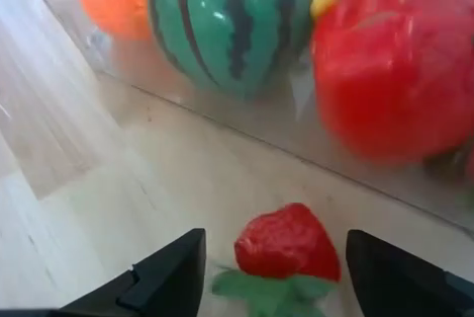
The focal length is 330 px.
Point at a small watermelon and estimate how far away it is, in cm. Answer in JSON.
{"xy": [227, 40], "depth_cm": 10.2}
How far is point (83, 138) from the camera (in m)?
0.15
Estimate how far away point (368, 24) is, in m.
0.09
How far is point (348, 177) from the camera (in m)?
0.14
